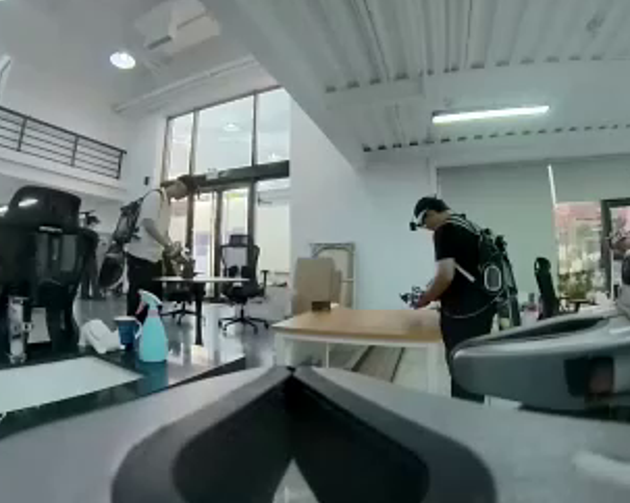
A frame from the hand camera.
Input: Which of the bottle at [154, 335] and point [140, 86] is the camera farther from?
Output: Point [140, 86].
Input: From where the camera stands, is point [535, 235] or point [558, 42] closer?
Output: Point [558, 42].
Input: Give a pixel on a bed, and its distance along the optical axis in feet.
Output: I can't see the bed here.
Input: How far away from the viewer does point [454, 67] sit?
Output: 8.1 feet.
